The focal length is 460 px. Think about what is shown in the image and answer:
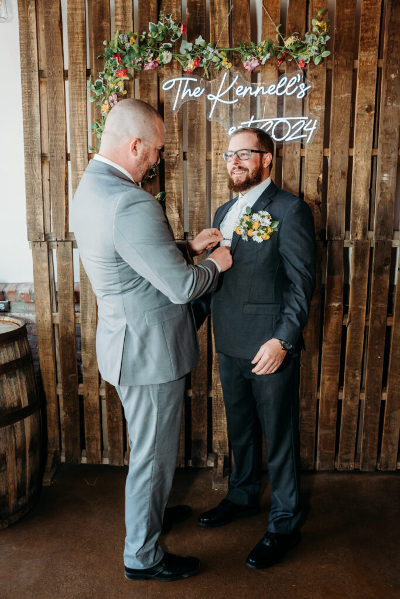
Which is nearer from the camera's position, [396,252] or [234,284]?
[234,284]

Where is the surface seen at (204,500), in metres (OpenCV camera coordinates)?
(0.02, 1.21, 2.75)

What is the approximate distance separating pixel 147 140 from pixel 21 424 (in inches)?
65.6

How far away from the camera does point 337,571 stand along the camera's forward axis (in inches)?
84.8

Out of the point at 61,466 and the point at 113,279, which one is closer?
the point at 113,279

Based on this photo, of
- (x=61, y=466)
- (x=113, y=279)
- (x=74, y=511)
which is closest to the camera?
(x=113, y=279)

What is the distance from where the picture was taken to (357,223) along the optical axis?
2.76 meters

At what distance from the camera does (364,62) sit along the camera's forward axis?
8.59ft

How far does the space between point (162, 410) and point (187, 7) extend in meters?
2.28

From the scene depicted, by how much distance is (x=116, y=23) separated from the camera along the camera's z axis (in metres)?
2.68

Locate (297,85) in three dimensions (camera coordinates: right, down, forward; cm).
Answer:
(57, -125, 266)

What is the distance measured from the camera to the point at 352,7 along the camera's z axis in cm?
257

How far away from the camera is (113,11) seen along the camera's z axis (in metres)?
2.88

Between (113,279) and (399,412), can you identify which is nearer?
(113,279)

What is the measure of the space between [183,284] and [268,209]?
0.67m

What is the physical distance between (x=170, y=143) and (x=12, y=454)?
1986 mm

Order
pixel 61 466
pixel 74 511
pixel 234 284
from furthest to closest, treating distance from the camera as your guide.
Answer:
pixel 61 466, pixel 74 511, pixel 234 284

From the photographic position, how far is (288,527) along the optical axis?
2.26m

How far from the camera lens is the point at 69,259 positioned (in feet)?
9.57

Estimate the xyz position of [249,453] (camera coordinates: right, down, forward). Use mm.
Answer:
(276, 857, 2539)

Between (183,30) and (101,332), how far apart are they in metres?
1.80

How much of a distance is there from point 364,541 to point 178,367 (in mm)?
1404

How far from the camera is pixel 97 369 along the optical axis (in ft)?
9.83
